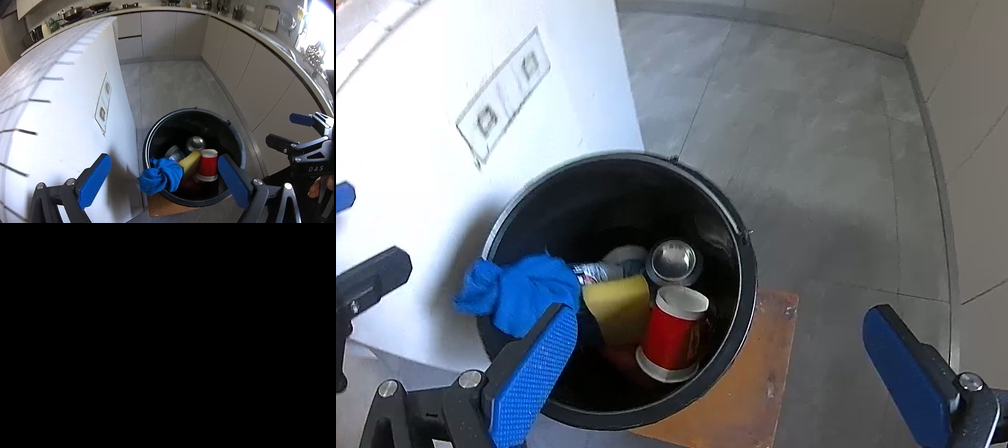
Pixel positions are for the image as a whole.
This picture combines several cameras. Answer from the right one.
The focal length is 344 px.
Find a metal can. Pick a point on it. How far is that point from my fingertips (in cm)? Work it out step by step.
Where the fingertips would meet: pixel (721, 301), depth ≈ 12.9 cm
Metal can: pixel (675, 259), depth ≈ 34.8 cm
Forward = object depth − fingertip depth = 34.8 − 12.9 = 21.9 cm
Right of the fingertips ≈ -4.6 cm
Down from the fingertips ≈ 1.7 cm
Straight-line distance = √(forward² + right² + down²) = √(21.9² + (-4.6)² + 1.7²) = 22.4 cm
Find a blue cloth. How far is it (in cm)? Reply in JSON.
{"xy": [515, 286], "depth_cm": 24.1}
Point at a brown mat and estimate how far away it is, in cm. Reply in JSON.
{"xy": [755, 380], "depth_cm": 42.5}
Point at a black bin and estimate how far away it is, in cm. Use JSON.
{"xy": [744, 269], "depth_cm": 25.4}
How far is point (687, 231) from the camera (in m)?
0.35
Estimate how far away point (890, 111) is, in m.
1.31
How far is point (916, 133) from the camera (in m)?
1.25
